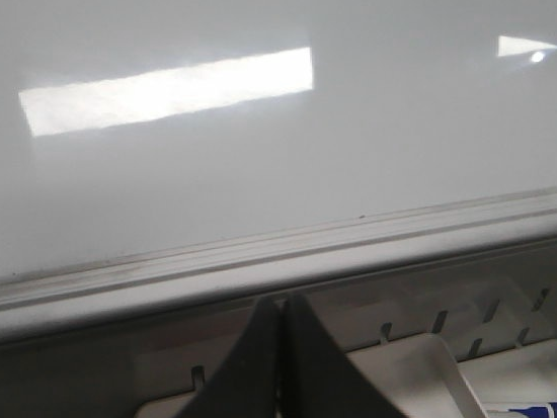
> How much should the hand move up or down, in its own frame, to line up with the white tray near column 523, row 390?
down by 19.8 centimetres
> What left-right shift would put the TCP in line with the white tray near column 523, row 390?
right by 18.3 centimetres
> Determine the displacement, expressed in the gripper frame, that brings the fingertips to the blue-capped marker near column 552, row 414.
right by 19.2 centimetres, then down by 19.7 centimetres, then forward by 17.6 centimetres
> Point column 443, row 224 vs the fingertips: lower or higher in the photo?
higher
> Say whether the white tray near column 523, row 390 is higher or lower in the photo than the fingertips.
lower
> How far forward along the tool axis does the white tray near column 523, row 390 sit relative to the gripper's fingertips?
about 20.2 centimetres
